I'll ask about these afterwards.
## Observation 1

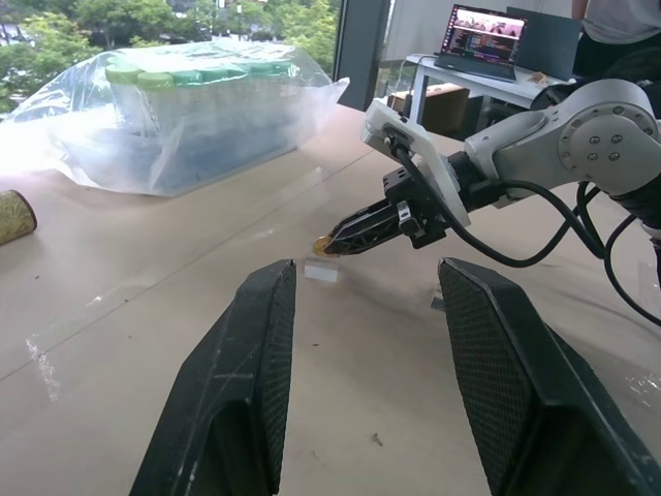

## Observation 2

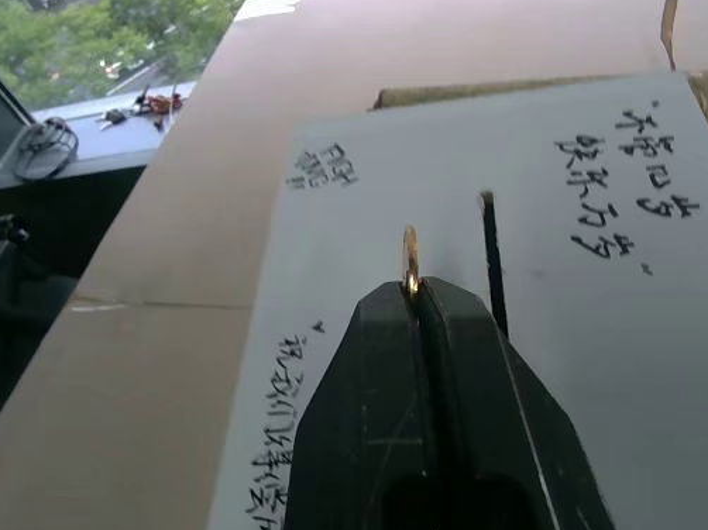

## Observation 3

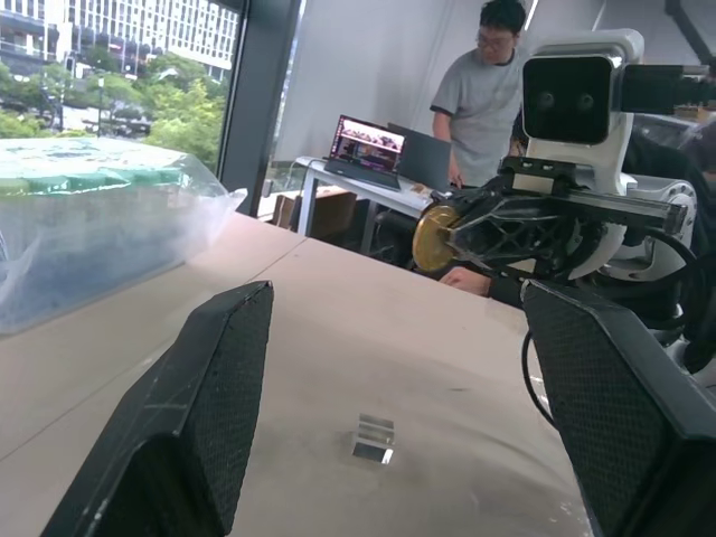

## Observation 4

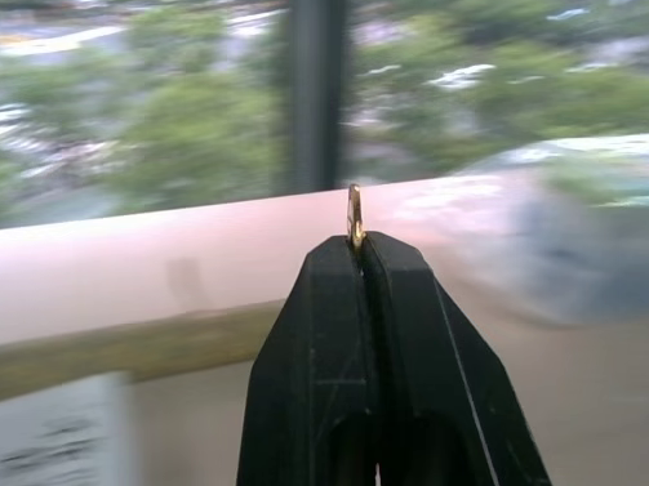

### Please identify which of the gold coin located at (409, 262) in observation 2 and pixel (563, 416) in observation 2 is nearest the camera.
pixel (563, 416) in observation 2

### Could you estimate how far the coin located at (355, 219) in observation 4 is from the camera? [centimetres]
11.1

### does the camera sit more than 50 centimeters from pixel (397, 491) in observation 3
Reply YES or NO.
NO

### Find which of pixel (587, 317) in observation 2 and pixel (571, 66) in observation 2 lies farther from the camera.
pixel (571, 66) in observation 2

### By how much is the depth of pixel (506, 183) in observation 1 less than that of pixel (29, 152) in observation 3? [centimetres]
11.2

